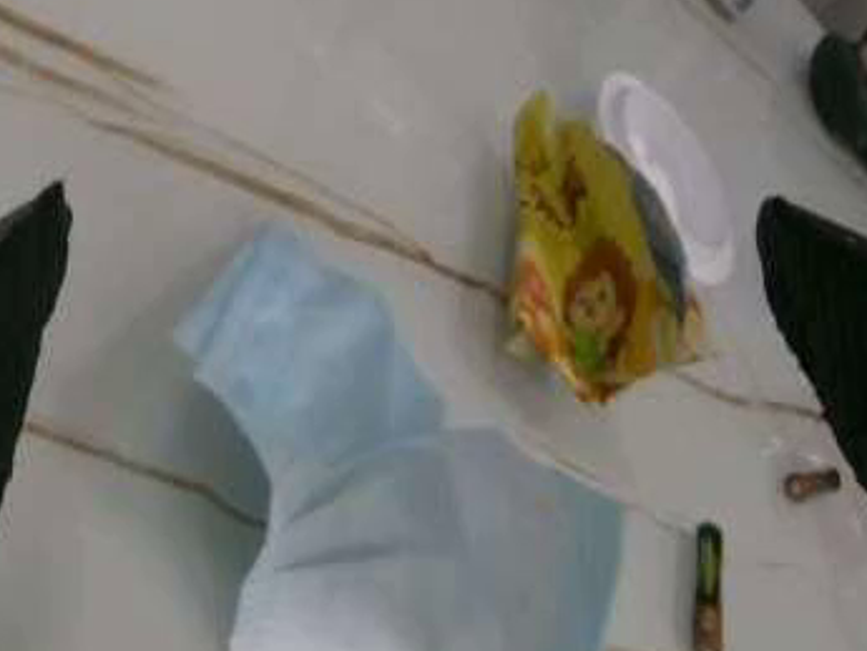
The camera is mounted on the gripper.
**Before I do anything, I need to know how wide the yellow wrapper is.**
5.8 centimetres

**Tell me the distance from the camera to the yellow wrapper.**
29.9 centimetres

